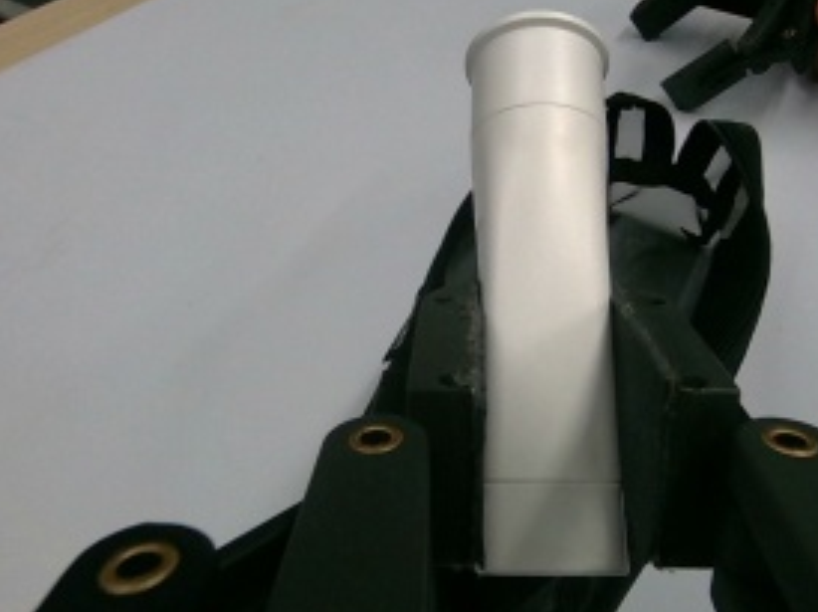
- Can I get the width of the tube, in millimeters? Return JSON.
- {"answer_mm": 20}
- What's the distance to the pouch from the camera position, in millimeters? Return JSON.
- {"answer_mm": 267}
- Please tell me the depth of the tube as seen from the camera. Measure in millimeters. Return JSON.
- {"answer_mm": 106}
